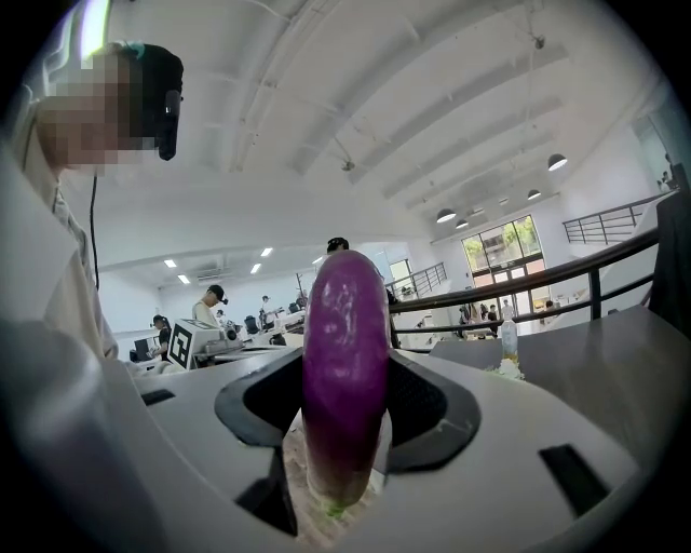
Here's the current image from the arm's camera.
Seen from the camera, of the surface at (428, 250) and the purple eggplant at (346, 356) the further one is the surface at (428, 250).
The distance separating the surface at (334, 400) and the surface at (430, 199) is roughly 5.9 meters.
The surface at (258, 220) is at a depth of 2.2 meters.
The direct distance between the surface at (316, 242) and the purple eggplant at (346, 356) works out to 2.9 meters.
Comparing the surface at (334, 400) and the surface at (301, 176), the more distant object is the surface at (301, 176).
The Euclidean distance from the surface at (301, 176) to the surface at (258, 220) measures 1.4 meters.
